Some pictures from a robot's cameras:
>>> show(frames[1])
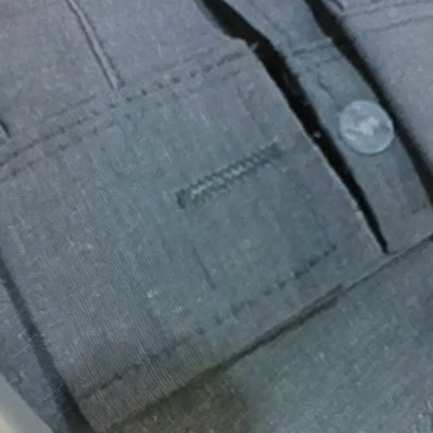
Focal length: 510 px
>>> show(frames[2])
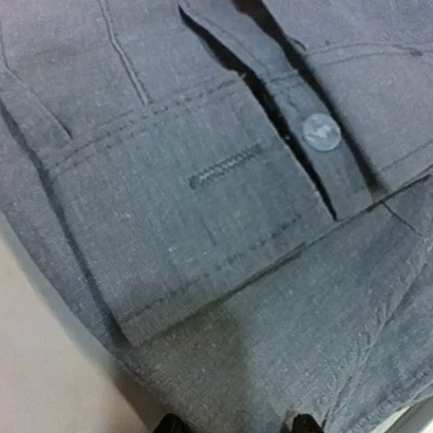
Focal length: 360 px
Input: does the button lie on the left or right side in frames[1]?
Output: Right
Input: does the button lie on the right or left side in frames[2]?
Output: Right
